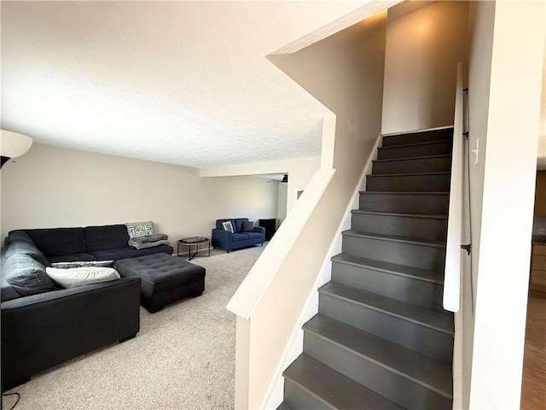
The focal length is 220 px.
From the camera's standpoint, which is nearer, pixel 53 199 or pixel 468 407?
pixel 468 407

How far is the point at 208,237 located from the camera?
596 cm

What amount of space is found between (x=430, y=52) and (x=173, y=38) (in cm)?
375

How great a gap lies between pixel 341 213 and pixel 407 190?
739mm

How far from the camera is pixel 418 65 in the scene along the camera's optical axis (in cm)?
322

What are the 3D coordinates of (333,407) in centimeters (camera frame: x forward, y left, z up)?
(116, -32, -107)

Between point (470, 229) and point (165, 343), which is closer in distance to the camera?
point (470, 229)

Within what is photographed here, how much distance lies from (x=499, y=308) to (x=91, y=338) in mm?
2683

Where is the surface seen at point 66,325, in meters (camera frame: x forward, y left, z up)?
(1.75, 1.64, -0.95)

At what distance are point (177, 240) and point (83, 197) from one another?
1992mm

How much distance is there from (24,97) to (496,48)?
2.78 metres

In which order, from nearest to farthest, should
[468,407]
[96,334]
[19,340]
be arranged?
1. [468,407]
2. [19,340]
3. [96,334]

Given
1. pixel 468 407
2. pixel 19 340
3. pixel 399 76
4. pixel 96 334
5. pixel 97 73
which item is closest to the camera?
pixel 468 407

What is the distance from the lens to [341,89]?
193cm

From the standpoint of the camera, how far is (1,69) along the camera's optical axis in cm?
126

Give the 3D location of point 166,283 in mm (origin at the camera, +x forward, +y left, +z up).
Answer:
(2713, 1311, -963)

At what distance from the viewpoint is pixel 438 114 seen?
3135mm

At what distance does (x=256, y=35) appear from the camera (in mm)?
1005

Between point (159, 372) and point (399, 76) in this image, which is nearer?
point (159, 372)

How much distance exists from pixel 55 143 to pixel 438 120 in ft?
18.6

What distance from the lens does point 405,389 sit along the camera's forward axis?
1.17 meters

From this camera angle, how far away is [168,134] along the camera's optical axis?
101 inches

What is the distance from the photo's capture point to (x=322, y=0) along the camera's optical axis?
32.4 inches
